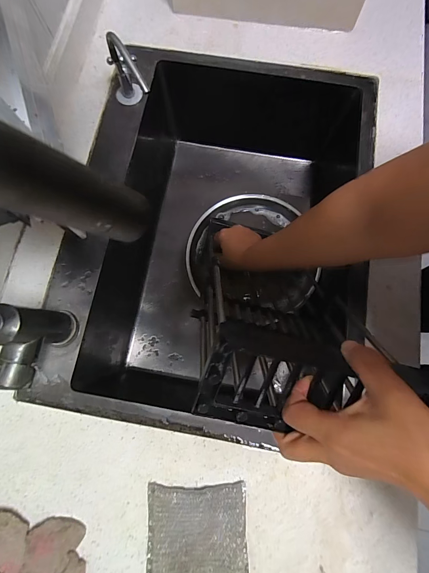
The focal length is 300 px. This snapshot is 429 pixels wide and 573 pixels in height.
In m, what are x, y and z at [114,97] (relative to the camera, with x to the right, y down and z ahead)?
(-0.168, -0.317, 0.487)

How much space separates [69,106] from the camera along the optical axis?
47.3cm

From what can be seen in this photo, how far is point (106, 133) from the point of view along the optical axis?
18.76 inches

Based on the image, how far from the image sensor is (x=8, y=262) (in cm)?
43.0

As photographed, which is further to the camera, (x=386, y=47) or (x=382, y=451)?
(x=386, y=47)

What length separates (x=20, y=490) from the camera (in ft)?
1.228

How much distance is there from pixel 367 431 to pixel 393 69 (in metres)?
0.570

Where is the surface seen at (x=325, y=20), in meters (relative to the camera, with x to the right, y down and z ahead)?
(0.195, -0.469, 0.505)

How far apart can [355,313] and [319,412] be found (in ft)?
0.601

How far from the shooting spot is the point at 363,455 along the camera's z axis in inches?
8.85

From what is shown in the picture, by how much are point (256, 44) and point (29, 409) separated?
65.5 centimetres

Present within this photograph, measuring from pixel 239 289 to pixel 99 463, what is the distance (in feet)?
1.089

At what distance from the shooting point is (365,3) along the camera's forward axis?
18.76 inches

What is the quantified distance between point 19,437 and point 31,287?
0.190 meters

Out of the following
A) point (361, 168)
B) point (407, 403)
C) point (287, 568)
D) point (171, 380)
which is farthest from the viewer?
point (171, 380)

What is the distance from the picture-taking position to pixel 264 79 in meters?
0.500

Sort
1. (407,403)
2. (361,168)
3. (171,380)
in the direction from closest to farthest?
(407,403)
(361,168)
(171,380)

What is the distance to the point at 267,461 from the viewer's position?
37.9 cm

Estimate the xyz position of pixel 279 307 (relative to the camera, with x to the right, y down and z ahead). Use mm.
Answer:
(117, 37, 554)

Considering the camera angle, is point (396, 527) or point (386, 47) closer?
point (396, 527)

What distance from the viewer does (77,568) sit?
348 millimetres

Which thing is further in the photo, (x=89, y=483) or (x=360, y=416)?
(x=89, y=483)

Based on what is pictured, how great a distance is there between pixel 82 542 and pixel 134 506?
65 millimetres
